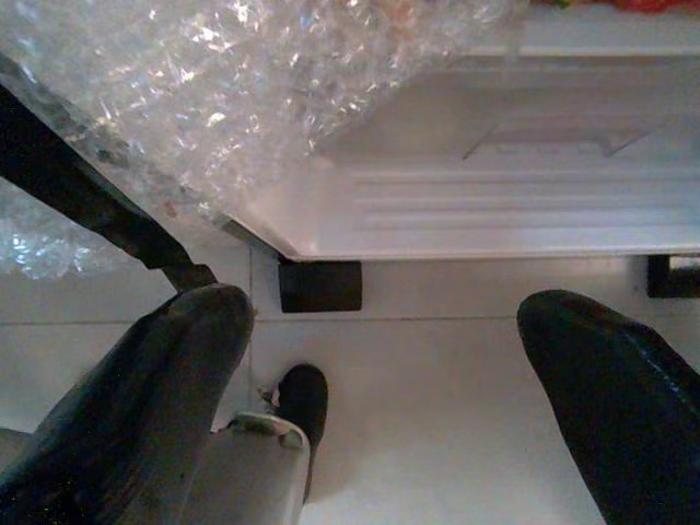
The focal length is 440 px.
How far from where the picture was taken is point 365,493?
60.6 centimetres

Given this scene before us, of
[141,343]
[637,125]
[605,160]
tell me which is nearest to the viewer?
[141,343]

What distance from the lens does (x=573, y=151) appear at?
53.8 centimetres

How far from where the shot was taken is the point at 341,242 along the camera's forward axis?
0.563 metres

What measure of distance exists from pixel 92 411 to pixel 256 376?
0.587 meters

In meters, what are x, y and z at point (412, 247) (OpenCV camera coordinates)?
(0.079, -0.014, 0.563)

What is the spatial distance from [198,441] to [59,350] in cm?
67.1

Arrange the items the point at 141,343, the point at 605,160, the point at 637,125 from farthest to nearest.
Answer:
the point at 605,160 → the point at 637,125 → the point at 141,343

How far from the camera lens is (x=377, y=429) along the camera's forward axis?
0.617 metres

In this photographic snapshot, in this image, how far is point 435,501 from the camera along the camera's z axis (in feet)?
1.991

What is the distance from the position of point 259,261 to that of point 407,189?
0.233m

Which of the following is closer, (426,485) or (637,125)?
(637,125)

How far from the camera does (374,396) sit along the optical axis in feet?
2.043

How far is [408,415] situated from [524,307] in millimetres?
557

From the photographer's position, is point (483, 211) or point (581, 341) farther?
point (483, 211)

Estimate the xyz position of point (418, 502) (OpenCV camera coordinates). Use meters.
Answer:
(0.093, 0.335, 0.606)

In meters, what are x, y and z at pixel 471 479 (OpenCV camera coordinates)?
(0.168, 0.306, 0.611)

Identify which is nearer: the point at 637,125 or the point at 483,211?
the point at 637,125

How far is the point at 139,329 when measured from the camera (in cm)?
7.5

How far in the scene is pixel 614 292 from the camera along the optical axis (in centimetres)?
64.5

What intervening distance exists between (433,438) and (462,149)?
39.1cm

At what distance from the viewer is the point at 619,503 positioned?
0.072 metres

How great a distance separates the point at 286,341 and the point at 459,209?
30.0cm
